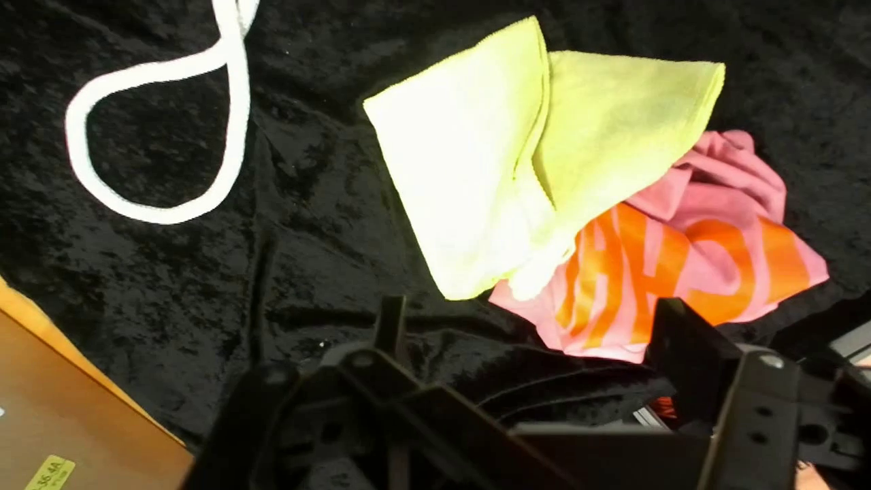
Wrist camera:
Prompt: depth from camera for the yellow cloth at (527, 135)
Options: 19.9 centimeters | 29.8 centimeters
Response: 29.8 centimeters

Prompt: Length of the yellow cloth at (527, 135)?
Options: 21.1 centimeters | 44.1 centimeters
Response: 21.1 centimeters

